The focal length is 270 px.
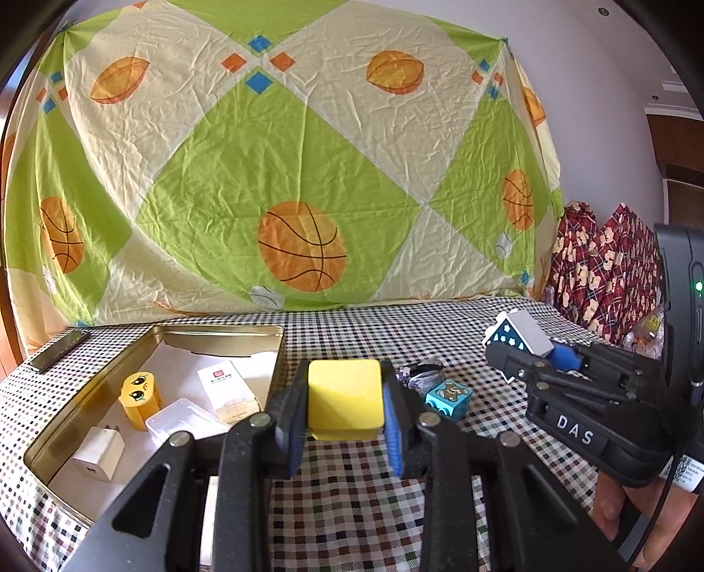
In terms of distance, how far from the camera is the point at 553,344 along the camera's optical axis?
0.145 metres

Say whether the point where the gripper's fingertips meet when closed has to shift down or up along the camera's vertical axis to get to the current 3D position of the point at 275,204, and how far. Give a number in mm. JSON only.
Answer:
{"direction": "up", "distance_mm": 195}

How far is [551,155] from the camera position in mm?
512

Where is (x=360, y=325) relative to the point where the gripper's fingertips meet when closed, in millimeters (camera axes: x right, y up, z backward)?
(28, -8, -331)

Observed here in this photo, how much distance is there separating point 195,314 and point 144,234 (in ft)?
0.602

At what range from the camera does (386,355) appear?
0.366 m

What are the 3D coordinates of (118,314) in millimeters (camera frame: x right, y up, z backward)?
(-439, -26, -386)

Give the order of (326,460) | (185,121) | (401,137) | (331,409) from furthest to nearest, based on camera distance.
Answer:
(401,137)
(185,121)
(326,460)
(331,409)

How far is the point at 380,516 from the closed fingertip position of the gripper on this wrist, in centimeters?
11.5

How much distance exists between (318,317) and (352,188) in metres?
0.240

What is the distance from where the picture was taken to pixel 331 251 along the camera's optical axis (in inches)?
18.34

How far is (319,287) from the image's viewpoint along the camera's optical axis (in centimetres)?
48.1

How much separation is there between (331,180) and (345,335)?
262 mm

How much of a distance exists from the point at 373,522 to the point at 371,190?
1.550ft

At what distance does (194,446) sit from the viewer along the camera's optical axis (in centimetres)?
6.4

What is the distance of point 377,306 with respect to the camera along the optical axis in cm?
54.2

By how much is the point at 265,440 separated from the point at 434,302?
1.771 feet

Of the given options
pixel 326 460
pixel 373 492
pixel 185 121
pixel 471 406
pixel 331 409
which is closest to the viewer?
pixel 331 409

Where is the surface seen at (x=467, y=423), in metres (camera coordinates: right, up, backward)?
(0.122, -0.121, -0.227)

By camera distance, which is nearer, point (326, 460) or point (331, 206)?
point (326, 460)

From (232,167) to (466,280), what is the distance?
53.1 cm

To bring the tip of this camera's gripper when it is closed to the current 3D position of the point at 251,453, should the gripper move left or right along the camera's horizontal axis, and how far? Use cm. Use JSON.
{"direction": "left", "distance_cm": 2.5}

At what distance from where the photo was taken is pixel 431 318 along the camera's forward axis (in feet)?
1.619

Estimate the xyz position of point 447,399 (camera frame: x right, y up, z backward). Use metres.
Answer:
(0.094, -0.090, -0.222)

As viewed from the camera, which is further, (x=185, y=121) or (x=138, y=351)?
(x=185, y=121)

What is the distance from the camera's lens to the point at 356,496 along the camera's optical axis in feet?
0.512

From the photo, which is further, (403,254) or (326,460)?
(403,254)
